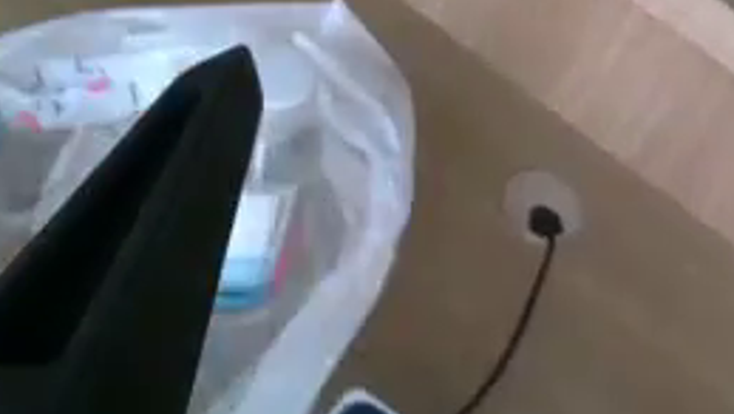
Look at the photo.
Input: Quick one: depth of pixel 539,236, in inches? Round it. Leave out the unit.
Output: 24
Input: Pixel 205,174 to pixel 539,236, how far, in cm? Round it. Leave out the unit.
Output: 51
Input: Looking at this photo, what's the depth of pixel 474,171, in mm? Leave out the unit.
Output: 619
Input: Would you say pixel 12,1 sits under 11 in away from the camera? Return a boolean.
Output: False
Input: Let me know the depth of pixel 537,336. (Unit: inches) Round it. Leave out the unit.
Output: 22
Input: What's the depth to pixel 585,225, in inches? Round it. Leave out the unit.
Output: 24
